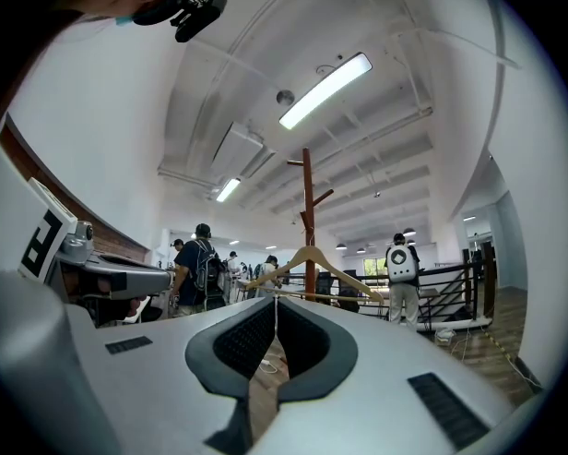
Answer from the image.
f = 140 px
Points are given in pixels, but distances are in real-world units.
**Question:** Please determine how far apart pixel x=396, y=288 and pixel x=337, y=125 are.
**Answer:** roughly 8.5 ft

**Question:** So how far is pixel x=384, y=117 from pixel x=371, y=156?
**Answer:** roughly 3.8 ft

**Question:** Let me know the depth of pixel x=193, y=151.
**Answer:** roughly 6.9 ft

